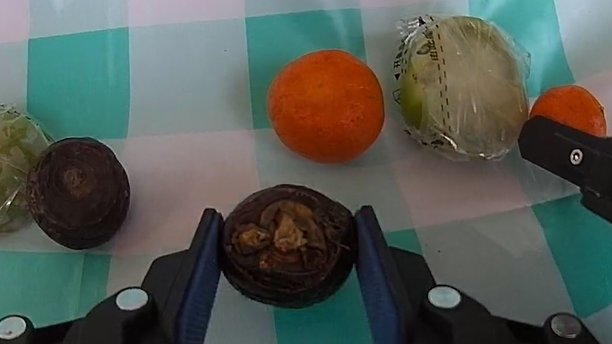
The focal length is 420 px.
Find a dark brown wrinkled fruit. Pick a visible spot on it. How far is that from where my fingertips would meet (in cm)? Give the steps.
Where the fingertips would meet: pixel (290, 227), depth ≈ 13.1 cm
Dark brown wrinkled fruit: pixel (290, 239), depth ≈ 10.3 cm
Forward = object depth − fingertip depth = 10.3 − 13.1 = -2.8 cm
Right of the fingertips ≈ 0.0 cm
Down from the fingertips ≈ -0.4 cm
Total distance = √(forward² + right² + down²) = √((-2.8)² + 0.0² + (-0.4)²) = 2.8 cm
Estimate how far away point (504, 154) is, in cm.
15.9
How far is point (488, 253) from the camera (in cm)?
14.2
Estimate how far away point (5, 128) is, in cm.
13.9
